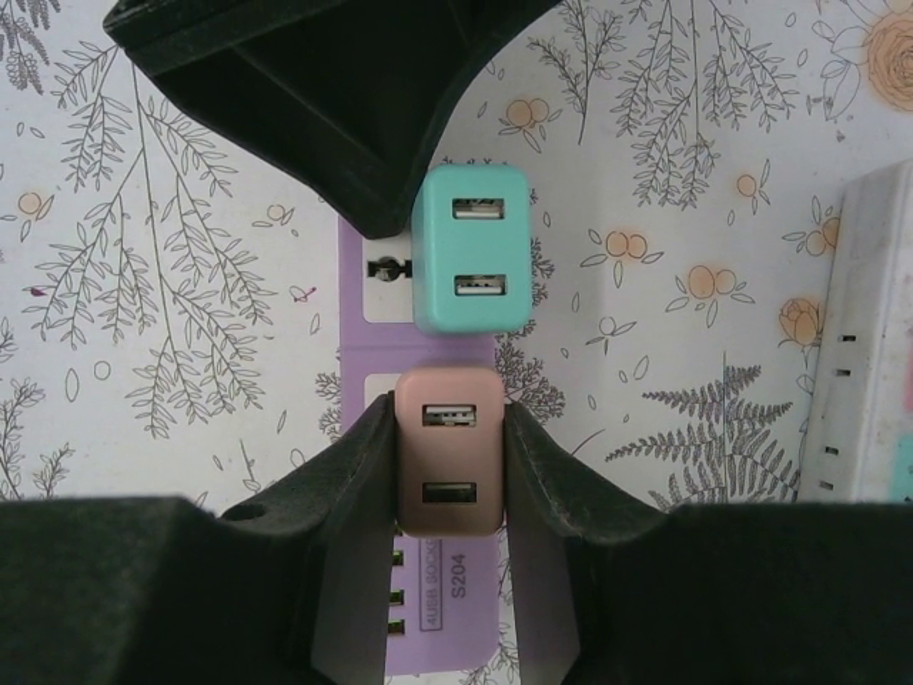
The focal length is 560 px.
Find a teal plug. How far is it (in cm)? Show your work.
Pixel: (471, 213)
Edges: (469, 165), (473, 332)
Span in pixels = sqrt((473 - 469)^2 + (332 - 165)^2) = 167 px
Physical span: about 3.9 cm
Distance = focal length * physical span / span in pixels = 560 * 3.9 / 167 = 13.1 cm
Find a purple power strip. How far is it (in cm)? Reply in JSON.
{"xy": [445, 577], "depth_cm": 17.5}
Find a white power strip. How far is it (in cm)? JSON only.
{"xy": [858, 457], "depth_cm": 19.2}
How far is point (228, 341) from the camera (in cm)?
20.0
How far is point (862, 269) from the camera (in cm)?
20.6
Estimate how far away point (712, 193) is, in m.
0.219
